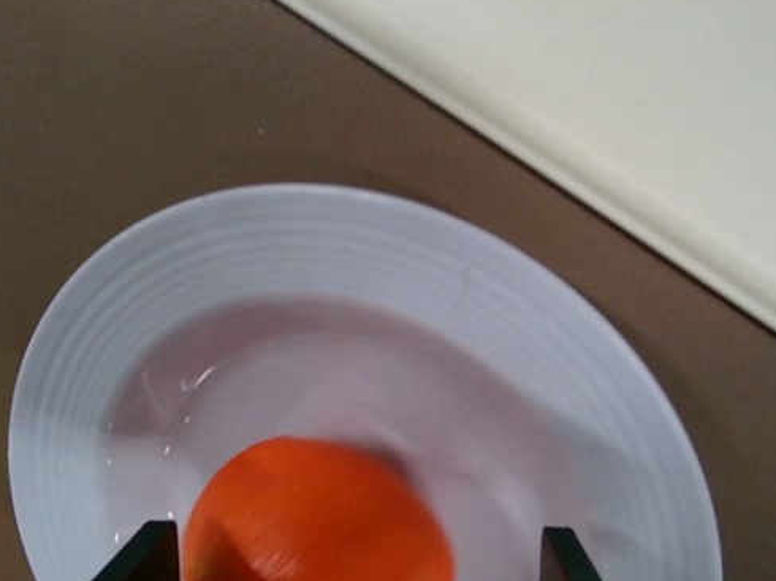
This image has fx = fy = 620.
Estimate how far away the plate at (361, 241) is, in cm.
17.8
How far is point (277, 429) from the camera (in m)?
0.20
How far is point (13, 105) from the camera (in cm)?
20.4
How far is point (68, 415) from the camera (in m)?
0.20
